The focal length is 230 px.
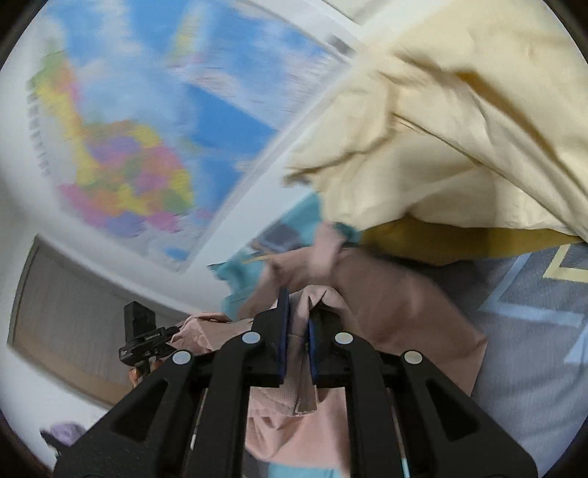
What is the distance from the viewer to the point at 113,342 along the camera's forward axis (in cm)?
110.5

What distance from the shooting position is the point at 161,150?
0.328 meters

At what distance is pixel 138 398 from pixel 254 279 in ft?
1.909

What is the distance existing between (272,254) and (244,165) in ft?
0.871

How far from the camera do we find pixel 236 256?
2.071 ft

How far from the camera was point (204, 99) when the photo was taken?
0.250 meters

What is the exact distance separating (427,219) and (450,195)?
0.026 m

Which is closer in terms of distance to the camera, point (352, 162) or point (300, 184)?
point (352, 162)

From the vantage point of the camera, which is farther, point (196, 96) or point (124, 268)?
point (124, 268)

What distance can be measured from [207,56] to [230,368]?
31.2 centimetres

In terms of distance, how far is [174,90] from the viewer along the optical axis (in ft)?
0.765

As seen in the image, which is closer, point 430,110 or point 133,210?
point 430,110

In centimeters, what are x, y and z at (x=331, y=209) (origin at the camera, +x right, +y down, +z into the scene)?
(4.5, -3.7, 27.2)

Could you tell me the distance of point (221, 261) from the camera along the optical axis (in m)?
0.724

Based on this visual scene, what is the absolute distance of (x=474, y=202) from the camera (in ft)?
0.397

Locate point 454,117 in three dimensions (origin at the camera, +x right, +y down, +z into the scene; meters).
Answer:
(0.112, -0.086, 0.110)

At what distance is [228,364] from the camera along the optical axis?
0.062m
